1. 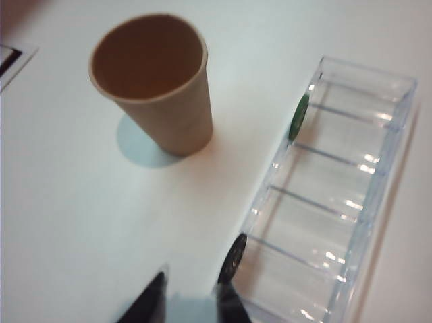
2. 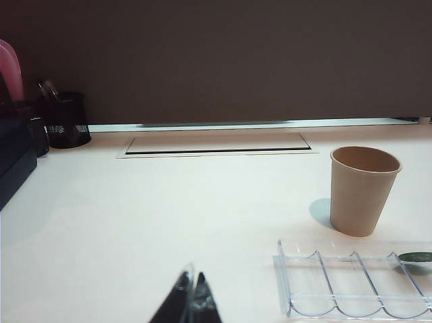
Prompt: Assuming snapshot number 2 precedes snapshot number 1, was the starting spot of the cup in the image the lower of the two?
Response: yes

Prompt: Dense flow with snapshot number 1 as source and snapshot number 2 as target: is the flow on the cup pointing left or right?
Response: right

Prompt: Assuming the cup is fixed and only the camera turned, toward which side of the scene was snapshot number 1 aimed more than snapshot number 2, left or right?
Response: right

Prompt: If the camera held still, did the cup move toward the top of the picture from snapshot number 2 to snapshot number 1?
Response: yes

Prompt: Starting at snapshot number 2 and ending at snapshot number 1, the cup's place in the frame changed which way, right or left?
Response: left

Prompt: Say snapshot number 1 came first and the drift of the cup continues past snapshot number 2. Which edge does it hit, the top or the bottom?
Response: the bottom

